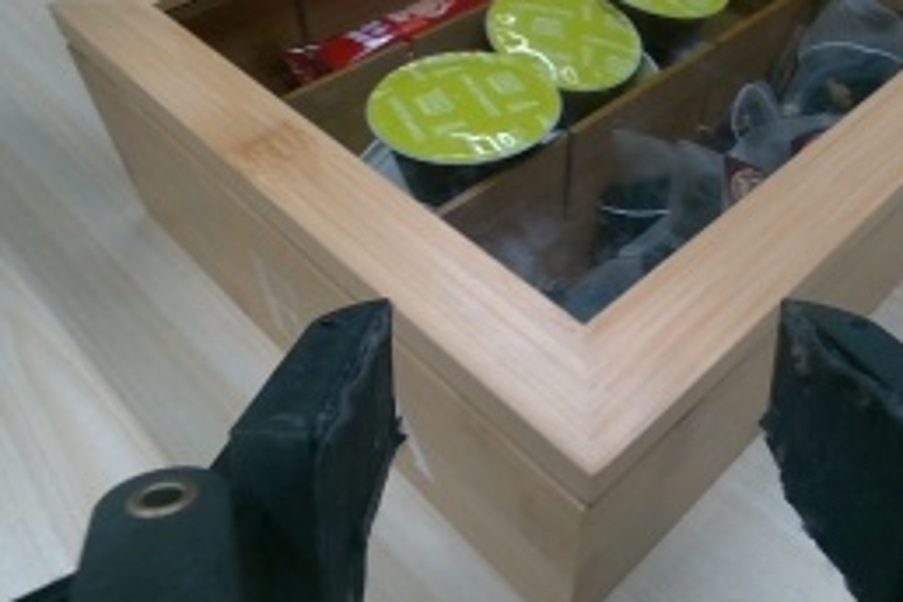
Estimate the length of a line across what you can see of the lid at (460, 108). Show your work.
Actual size ~ 5.2 cm
Endpoints: (369, 108), (558, 108)
Size in pixels = 558 - 369 = 189 px
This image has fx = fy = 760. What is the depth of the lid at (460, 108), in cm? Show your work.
Depth = focal length * actual size / size in pixels = 760 * 5.2 / 189 = 20.9 cm
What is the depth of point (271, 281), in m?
0.22
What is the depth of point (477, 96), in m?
0.21
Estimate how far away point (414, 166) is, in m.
0.20
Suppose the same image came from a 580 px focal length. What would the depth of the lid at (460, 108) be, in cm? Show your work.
Depth = focal length * actual size / size in pixels = 580 * 5.2 / 189 = 16.0 cm
